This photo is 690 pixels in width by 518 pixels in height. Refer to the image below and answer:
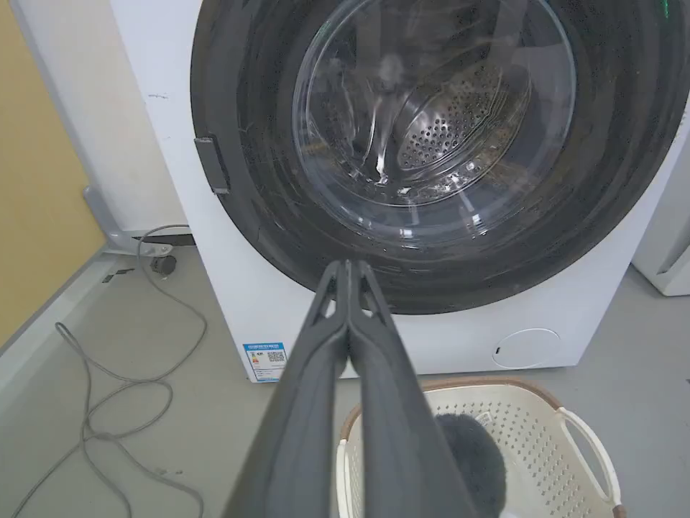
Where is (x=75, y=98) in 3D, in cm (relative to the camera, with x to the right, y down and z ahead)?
(-67.4, -40.1, 86.0)

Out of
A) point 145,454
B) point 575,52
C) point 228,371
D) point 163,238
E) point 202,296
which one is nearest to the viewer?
point 575,52

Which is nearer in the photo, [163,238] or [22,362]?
[22,362]

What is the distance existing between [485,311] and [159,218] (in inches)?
37.99

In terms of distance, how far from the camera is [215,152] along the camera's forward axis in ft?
1.19

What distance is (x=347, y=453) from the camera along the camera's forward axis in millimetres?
433

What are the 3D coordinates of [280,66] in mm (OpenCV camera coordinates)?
(-64, -191, 344)

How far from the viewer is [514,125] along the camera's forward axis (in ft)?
1.36

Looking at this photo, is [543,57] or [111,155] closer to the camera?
[543,57]

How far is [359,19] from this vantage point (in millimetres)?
335

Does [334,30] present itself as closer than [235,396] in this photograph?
Yes

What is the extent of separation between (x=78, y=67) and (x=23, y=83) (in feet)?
0.40

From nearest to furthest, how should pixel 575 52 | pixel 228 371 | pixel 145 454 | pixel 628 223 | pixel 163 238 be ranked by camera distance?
pixel 575 52 < pixel 628 223 < pixel 145 454 < pixel 228 371 < pixel 163 238

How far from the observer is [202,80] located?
329 mm

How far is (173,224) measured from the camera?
1.08 m

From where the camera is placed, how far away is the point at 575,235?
0.41m

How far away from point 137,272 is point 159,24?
2.944 ft

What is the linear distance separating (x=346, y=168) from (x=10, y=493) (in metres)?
0.77

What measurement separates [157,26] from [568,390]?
803 mm

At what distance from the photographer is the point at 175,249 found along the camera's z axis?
1124mm

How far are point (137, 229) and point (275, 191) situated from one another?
89.0 cm

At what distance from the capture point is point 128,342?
833 mm

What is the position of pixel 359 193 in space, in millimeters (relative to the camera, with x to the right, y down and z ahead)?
(19, -86, 463)
